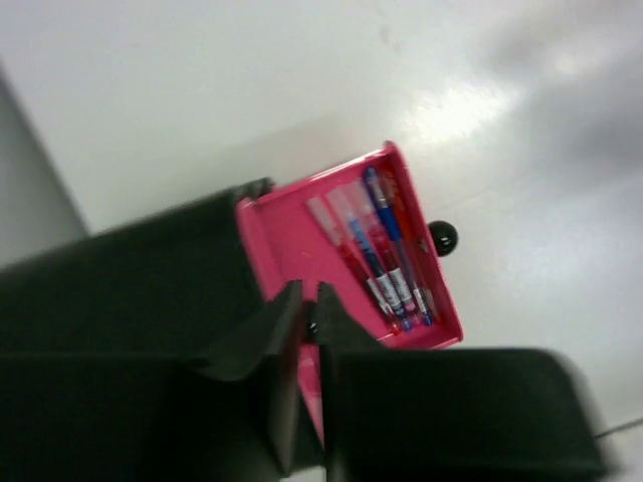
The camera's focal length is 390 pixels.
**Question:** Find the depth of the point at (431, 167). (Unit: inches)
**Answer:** I'd say 15.1in.

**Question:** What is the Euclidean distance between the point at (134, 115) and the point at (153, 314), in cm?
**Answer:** Just about 24.0cm.

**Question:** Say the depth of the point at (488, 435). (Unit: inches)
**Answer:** Looks like 1.2in.

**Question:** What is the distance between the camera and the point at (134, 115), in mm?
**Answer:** 384mm or so.

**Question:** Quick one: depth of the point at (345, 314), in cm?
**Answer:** About 11.2cm.

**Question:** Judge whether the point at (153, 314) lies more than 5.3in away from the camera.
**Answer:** Yep

